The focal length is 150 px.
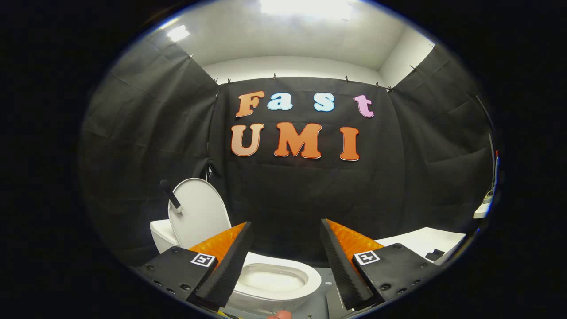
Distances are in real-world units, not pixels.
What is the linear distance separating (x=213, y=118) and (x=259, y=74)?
3.648 ft

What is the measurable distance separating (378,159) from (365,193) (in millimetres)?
373

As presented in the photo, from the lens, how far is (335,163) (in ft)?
3.867

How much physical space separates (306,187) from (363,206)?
557mm

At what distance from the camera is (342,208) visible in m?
1.135

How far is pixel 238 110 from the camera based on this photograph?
1.367m

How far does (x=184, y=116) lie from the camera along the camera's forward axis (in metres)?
0.992

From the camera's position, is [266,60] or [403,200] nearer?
[403,200]

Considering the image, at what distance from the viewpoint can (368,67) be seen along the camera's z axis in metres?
1.681

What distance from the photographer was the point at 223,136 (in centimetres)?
136.2

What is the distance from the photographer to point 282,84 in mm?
1331

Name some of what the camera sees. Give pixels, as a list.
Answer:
- open toilet bowl (272, 279)

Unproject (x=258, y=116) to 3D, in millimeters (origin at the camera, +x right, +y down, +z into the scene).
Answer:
(-293, -551, 1331)

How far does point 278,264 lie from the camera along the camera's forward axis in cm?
56.5

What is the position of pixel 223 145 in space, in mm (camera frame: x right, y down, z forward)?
(-662, -227, 1370)

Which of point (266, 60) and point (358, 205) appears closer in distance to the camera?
point (358, 205)

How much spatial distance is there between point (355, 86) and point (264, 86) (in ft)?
3.318
